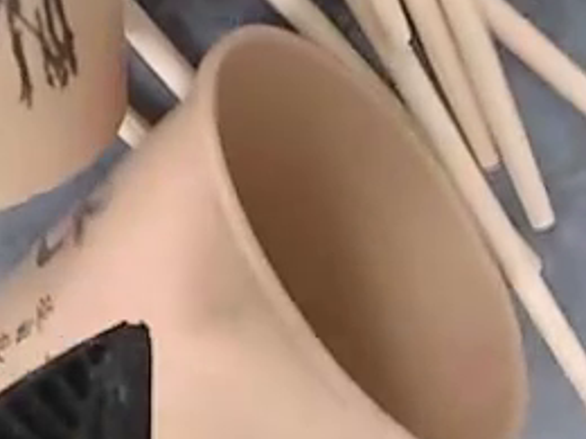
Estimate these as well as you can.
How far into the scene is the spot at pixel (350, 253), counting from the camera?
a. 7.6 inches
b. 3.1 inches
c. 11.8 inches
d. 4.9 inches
a.
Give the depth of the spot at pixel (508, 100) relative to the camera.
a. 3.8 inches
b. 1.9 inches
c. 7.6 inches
c.
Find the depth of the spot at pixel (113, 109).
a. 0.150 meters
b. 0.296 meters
a.
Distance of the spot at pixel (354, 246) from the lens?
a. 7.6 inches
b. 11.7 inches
a.
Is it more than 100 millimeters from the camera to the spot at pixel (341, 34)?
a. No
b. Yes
b.
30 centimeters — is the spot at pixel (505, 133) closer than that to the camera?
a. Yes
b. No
a.
